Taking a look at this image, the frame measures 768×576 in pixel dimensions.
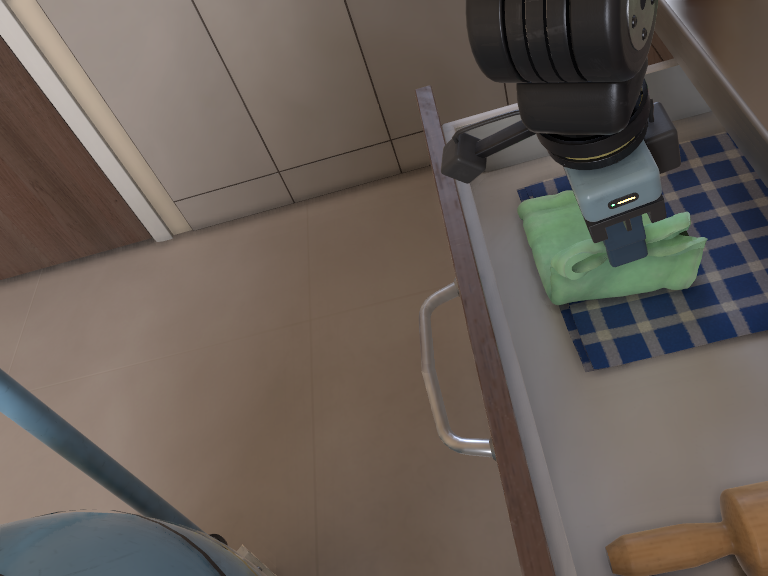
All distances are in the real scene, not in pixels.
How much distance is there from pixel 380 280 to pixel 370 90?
44.9 cm

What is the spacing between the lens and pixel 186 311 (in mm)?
1702

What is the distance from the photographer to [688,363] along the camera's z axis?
540 mm

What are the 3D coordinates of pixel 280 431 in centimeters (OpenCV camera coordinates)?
(-21.1, 29.2, 140.3)

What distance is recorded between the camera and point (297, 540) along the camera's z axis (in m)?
1.244

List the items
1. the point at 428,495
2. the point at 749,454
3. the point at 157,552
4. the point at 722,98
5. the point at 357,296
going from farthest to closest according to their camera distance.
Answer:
the point at 357,296, the point at 428,495, the point at 157,552, the point at 722,98, the point at 749,454

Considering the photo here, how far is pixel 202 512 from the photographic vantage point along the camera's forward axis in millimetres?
1333

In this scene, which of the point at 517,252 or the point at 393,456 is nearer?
the point at 517,252

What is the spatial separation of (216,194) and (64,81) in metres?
0.440

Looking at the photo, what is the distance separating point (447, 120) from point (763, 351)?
4.163 ft

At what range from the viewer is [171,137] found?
1.666m

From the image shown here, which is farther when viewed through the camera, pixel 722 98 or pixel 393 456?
pixel 393 456

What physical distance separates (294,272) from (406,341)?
380 mm

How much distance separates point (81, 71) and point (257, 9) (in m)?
0.424

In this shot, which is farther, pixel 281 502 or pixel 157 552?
pixel 281 502

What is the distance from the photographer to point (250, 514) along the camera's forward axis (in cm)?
130.3

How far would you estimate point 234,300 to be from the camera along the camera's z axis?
1681mm

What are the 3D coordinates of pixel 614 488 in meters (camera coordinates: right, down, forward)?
(0.165, 0.144, 0.494)

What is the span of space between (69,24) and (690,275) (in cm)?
137.5

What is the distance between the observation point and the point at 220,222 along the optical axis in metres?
1.882

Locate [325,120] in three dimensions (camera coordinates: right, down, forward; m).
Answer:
(-0.142, -0.406, 1.670)

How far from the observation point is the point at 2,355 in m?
1.783

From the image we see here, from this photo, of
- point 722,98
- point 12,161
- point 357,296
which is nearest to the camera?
point 722,98
